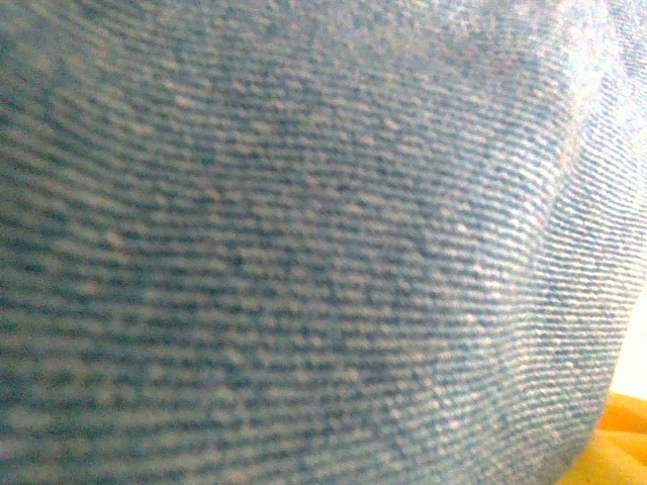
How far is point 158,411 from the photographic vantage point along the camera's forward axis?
45 mm

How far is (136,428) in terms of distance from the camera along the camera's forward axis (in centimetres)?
4.4

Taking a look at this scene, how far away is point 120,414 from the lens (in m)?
0.044

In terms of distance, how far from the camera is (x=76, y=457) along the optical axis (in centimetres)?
4.2
